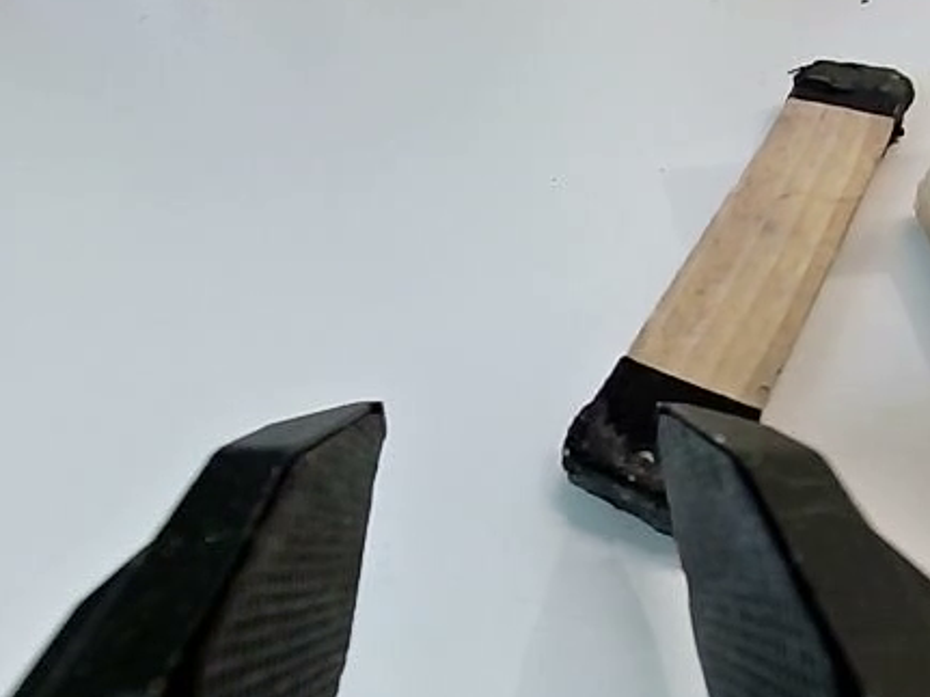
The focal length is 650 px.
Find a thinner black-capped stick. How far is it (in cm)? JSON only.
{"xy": [710, 350], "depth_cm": 12.1}
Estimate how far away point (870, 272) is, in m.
0.144
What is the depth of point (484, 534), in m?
0.115
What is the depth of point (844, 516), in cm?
6.3
